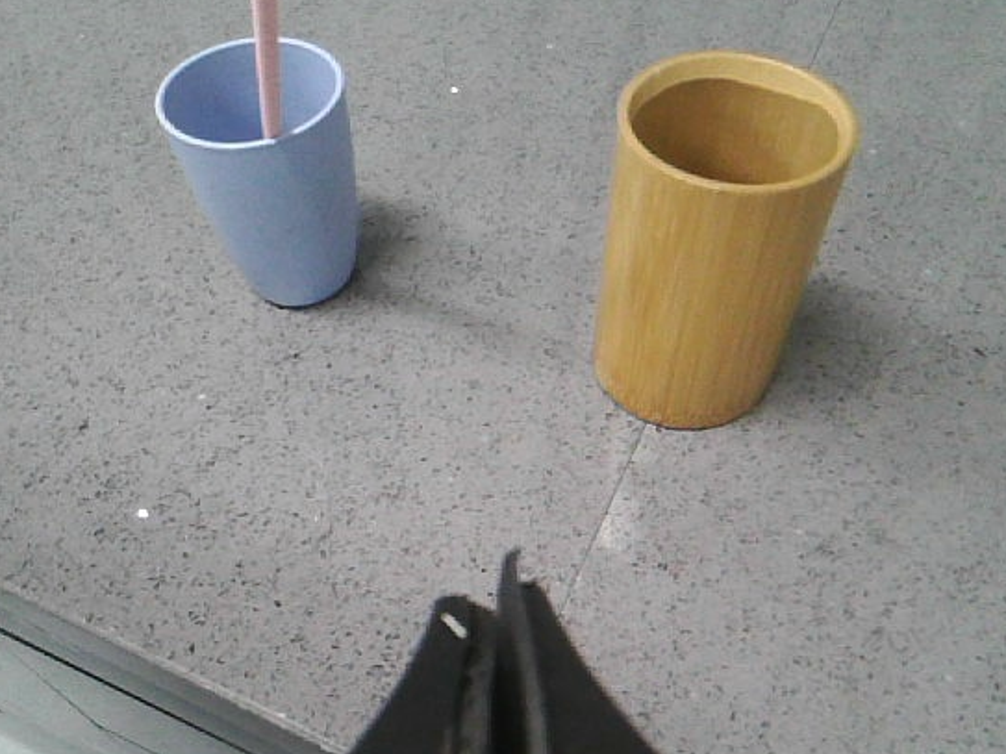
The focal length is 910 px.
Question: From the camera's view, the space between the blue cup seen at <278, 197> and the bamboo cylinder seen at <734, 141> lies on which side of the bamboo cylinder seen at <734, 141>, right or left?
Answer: left

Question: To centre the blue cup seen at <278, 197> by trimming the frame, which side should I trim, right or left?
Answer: right

